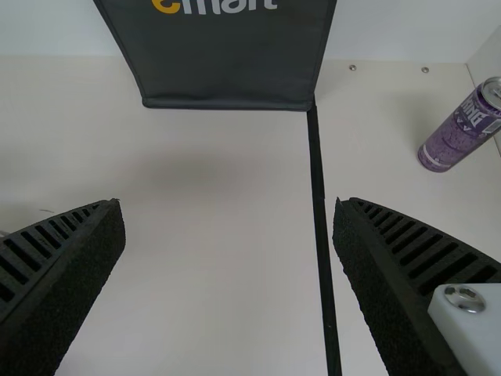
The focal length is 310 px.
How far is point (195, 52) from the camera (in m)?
0.44
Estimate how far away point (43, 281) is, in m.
0.07
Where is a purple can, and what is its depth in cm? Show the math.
Location: (473, 123)
Edges: (453, 112), (483, 142)
Span in the image = √((483 - 453)² + (142 - 112)²) = 42 px
Physical span ≈ 5.6 cm
Depth = focal length × physical span / span in the image = 310 × 5.6 / 42 = 41.3 cm
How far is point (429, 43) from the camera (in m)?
0.56
